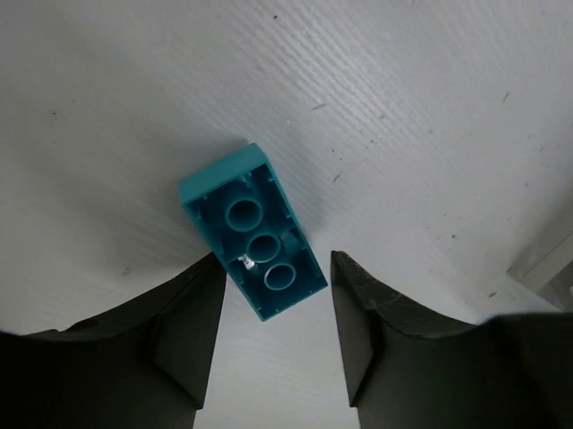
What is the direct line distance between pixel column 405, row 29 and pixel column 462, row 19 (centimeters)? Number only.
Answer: 2.5
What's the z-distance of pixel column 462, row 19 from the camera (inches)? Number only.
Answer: 5.3
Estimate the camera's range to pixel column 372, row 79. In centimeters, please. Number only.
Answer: 13.4
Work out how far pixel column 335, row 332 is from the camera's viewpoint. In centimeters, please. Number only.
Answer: 19.7
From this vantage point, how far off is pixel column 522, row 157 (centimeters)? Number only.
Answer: 17.9
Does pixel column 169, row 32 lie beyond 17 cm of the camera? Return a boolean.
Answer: false
